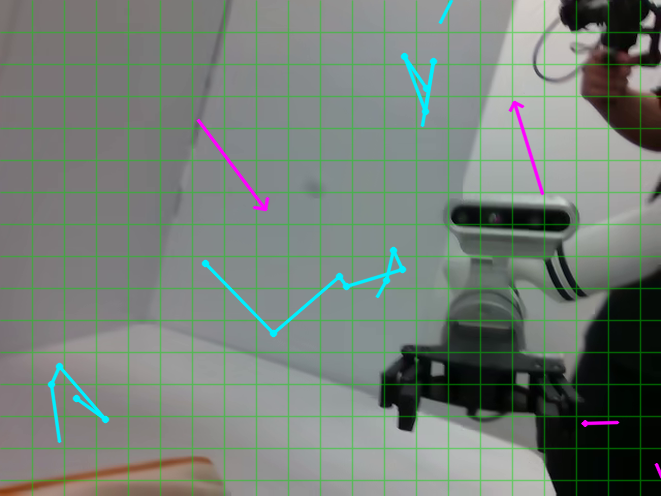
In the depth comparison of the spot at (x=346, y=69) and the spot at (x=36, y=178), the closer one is the spot at (x=36, y=178).
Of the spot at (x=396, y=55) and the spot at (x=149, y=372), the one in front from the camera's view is the spot at (x=149, y=372).
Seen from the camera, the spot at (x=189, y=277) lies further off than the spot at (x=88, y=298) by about sixteen centimetres.
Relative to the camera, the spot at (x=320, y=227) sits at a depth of ninety-two centimetres.
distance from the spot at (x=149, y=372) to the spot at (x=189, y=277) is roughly twenty-four centimetres
